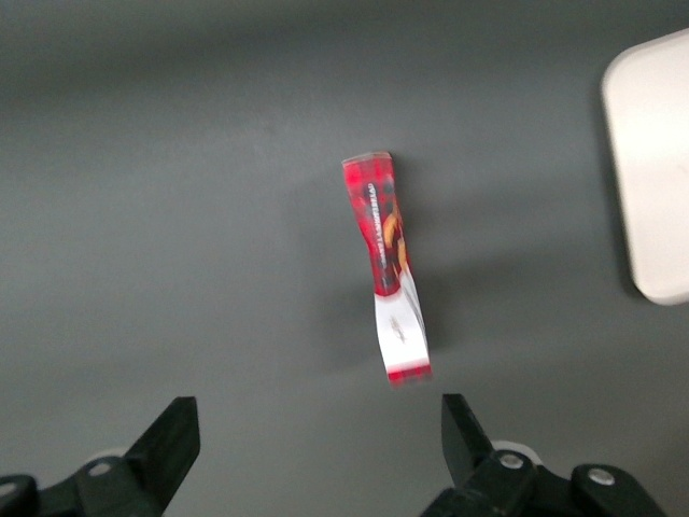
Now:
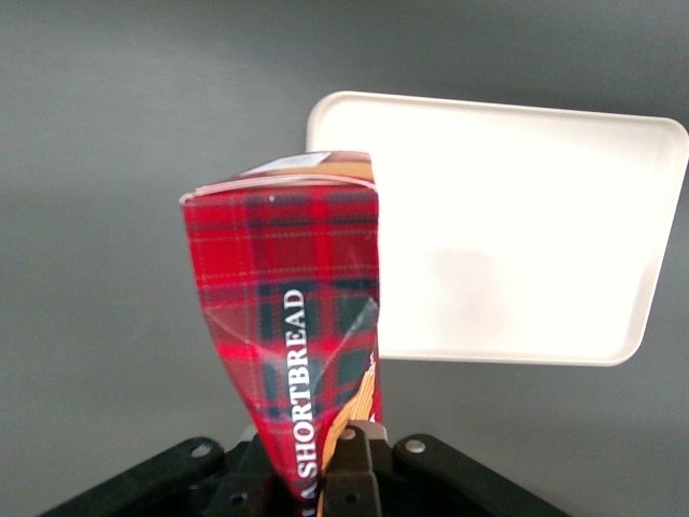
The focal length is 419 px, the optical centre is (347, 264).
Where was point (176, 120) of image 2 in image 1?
[483, 136]
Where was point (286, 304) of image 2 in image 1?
moved
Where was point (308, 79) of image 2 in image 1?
[596, 51]
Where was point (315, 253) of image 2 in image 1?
moved
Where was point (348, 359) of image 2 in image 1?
moved
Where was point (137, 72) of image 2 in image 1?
[441, 108]
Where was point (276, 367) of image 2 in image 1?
moved
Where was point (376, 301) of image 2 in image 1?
moved
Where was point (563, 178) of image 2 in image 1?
out of view
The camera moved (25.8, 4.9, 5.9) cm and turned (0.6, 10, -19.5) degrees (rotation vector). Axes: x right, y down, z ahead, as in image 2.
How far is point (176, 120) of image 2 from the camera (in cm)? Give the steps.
In image 1: (483, 136)
Lens distortion: small
Corrected for the turn = (483, 136) rotated by (-0.6, -10, 19.5) degrees = (439, 185)
Disparity in x = 439 - 176 = 263 px
Pixels from centre = 439 - 347 = 92 px
Depth = (focal length * move right - pixels from centre * move ahead) / disparity = (419 * 25.8 - 92 * 5.9) / 263 = (10810.2 - 542.8) / 263 = 10267.4 / 263 = 39.0 cm
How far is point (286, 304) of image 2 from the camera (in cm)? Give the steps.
In image 1: it moved, so can't triangulate
Depth: about 8.4 cm
